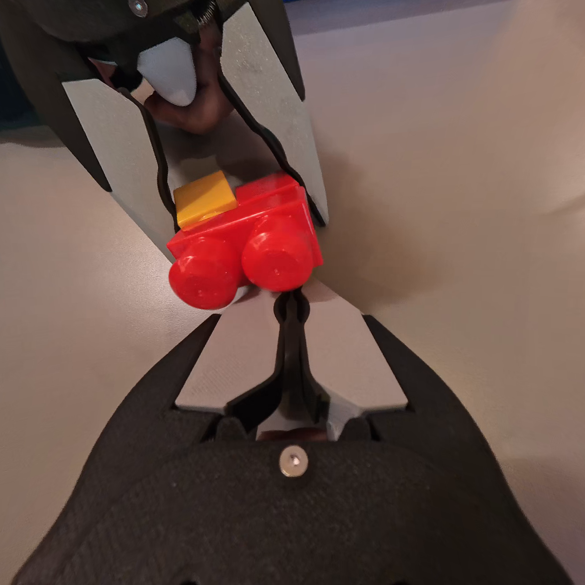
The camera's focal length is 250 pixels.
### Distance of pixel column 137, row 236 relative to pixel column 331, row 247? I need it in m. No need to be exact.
Taking depth into account, pixel column 331, row 247 and pixel column 137, row 236 are 0.14m apart.

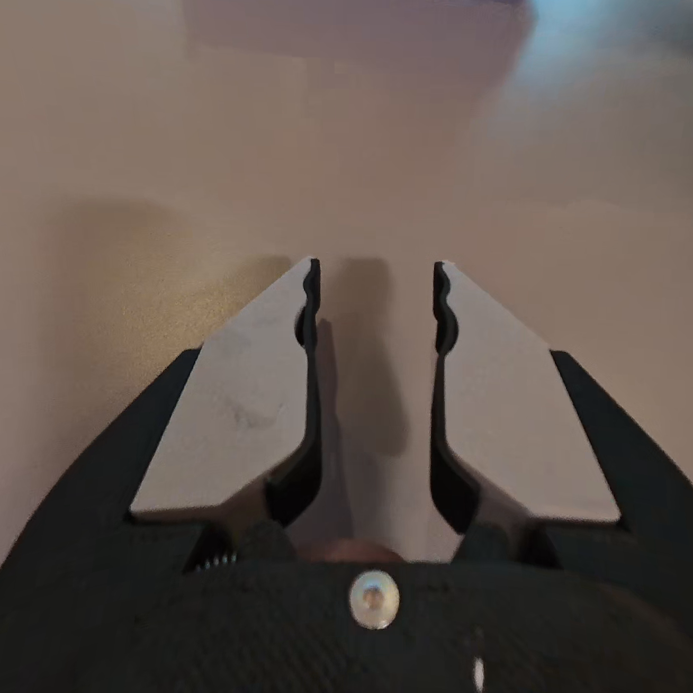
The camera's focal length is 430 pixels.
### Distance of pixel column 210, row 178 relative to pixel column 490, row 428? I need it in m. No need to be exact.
Taking depth into account, pixel column 490, row 428 and pixel column 210, row 178 are 0.17m apart.

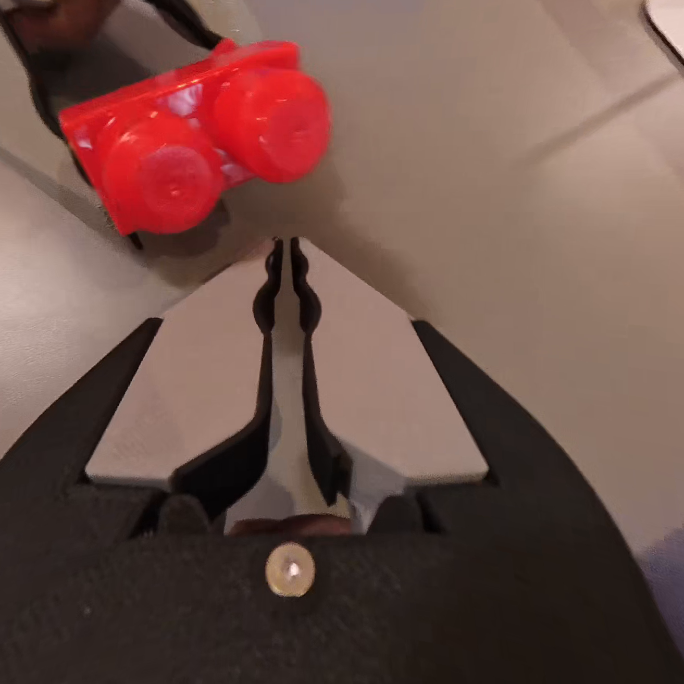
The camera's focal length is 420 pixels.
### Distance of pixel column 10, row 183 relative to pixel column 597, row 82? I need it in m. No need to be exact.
Taking depth into account, pixel column 597, row 82 and pixel column 10, row 183 are 0.33m apart.

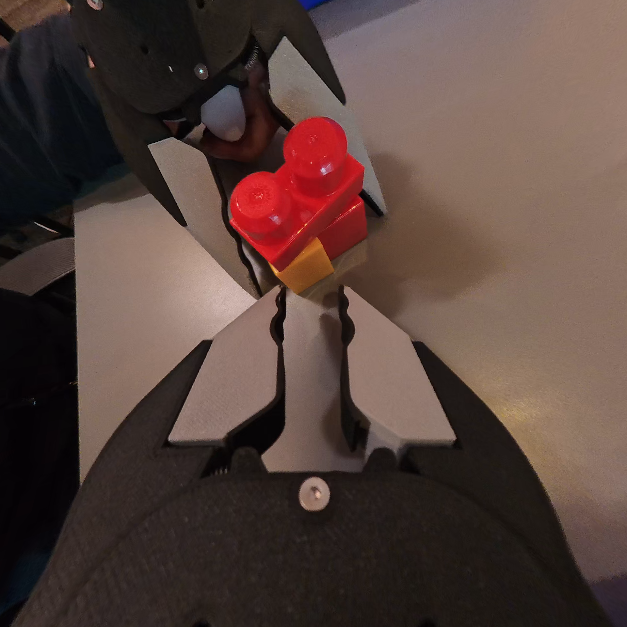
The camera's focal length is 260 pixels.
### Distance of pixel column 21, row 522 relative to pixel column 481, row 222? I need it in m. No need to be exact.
Taking depth into account, pixel column 481, row 222 and pixel column 21, row 522 are 0.47m apart.

